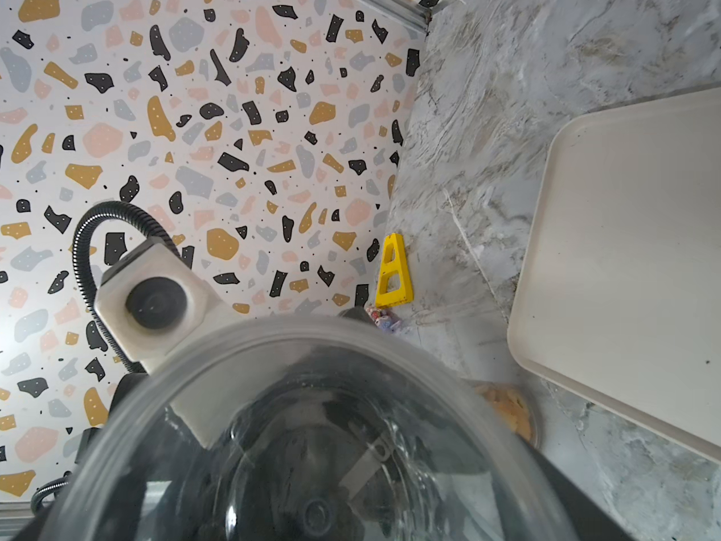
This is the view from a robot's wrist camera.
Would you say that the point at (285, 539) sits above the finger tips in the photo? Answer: No.
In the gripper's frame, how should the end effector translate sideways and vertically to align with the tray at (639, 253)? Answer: Right by 11.5 in / down by 3.2 in.
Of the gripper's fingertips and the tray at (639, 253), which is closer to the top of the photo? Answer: The tray at (639, 253).
